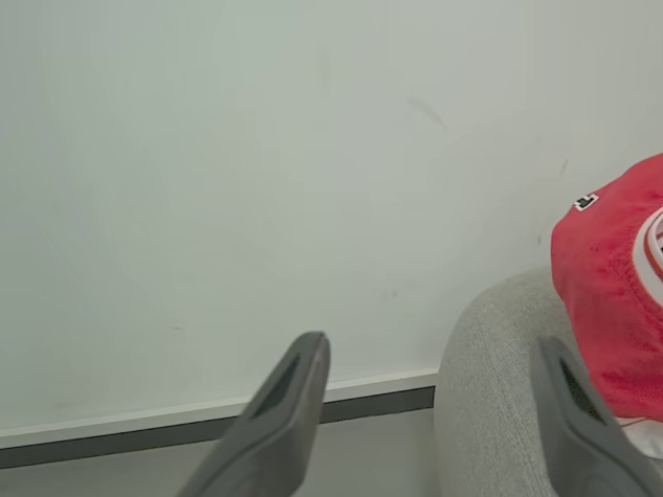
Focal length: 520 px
Input: For the surface at x=183, y=358 and the surface at x=559, y=13, which is farther from the camera?
Output: surface at x=183, y=358
Input: So how far away from us is the surface at x=558, y=105 in this picture in centimeters? Just the number.
Output: 57
Input: How far away from the viewer does the surface at x=210, y=106 sit in centimeters? Just the number.
Output: 60
Input: How far from the camera would you say the surface at x=58, y=413 is in centimeters? Just the number.
Output: 78
